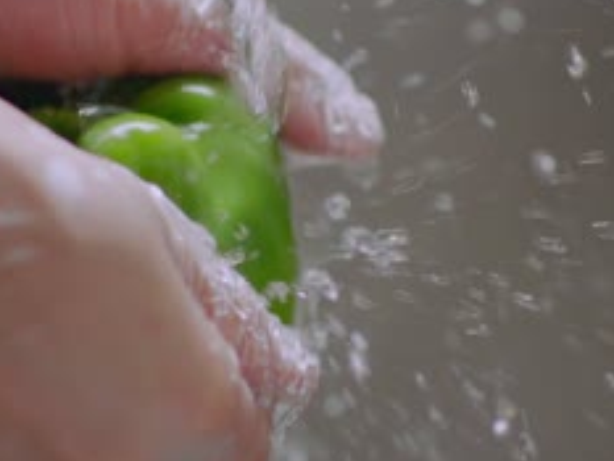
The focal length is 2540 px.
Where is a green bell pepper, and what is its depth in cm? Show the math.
Position in the image: (198, 167)
Edge pixels: (104, 85), (296, 254)
Span in pixels = √((296 - 104)² + (254 - 85)²) = 256 px
Physical span ≈ 6.5 cm
Distance = focal length · physical span / span in pixels = 2540 · 6.5 / 256 = 64.5 cm
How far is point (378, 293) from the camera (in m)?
0.839
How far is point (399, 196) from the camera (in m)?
0.850
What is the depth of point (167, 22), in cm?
67.3
